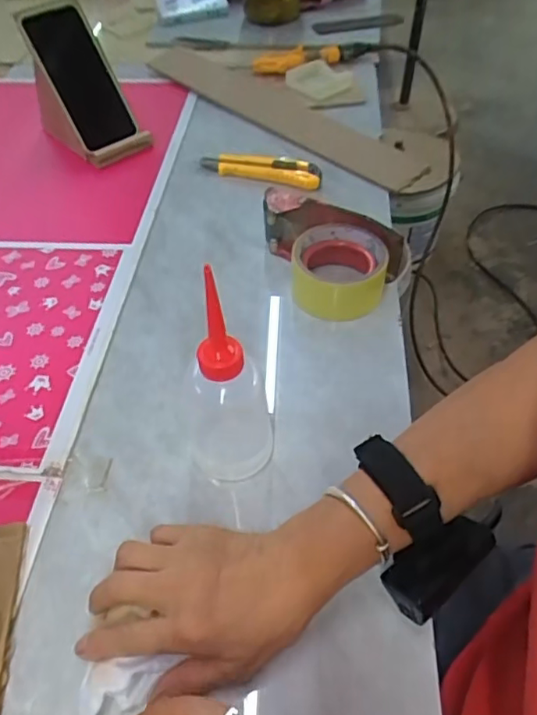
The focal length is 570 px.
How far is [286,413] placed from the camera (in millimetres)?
471

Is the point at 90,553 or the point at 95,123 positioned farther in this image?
the point at 95,123

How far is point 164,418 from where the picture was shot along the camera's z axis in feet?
1.55

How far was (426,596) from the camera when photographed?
332 mm

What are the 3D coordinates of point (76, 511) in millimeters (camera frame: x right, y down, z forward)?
(-141, 114, 421)

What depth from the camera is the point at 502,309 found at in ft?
5.43

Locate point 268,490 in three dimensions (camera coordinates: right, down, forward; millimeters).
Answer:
(0, 100, 429)

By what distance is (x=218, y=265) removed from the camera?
61.0cm

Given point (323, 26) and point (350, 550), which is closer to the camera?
point (350, 550)

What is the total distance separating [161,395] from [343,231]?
0.24m

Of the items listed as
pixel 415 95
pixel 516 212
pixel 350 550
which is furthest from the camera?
pixel 415 95

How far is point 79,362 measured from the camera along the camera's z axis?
20.50 inches

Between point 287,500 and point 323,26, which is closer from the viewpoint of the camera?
point 287,500

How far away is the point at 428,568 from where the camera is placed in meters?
0.33

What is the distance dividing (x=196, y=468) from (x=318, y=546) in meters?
0.14

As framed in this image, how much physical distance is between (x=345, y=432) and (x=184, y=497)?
14.0 centimetres

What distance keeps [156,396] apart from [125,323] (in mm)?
97

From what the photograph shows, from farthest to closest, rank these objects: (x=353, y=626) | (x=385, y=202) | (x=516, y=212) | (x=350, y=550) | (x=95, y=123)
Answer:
(x=516, y=212), (x=95, y=123), (x=385, y=202), (x=353, y=626), (x=350, y=550)

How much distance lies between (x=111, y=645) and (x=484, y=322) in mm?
1504

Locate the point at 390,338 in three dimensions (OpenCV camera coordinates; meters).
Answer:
(0.115, -0.018, 0.542)

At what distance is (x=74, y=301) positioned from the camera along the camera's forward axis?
1.865 ft

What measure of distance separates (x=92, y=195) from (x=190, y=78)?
0.32m

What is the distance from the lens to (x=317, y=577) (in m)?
0.32
